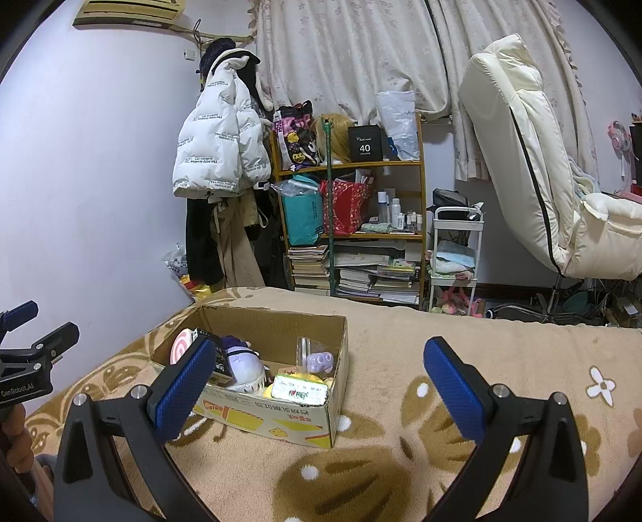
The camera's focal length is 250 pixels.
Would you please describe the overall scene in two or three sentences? This is a cluttered bedroom seen from above a bed, with black and blue gripper jaws in the foreground. An open cardboard box holding small items sits on a beige blanket with a brown floral pattern. Behind it are hanging clothes, a crowded shelf, pale curtains and a cream padded chair.
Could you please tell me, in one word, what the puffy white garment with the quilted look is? Jacket
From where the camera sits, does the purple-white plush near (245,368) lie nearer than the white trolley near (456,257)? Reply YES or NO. YES
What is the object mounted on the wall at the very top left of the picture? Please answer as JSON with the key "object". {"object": "air conditioner"}
